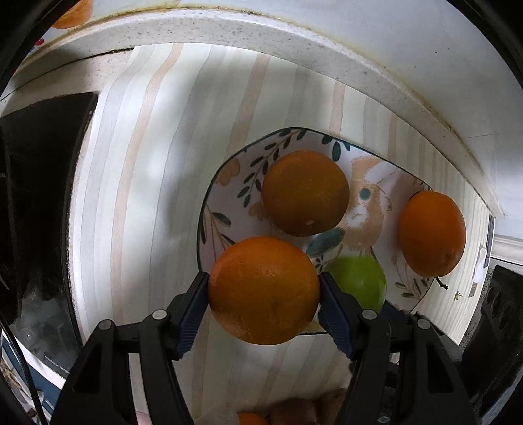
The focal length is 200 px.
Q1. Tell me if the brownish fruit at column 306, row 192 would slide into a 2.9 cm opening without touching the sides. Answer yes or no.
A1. No.

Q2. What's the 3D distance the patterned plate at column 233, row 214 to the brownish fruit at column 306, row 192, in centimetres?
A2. 5.7 cm.

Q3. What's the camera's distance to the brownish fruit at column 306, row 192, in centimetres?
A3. 10.4 cm.

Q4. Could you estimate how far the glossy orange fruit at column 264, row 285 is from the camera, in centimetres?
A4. 9.1 cm.

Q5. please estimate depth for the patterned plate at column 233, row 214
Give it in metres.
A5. 0.140 m.

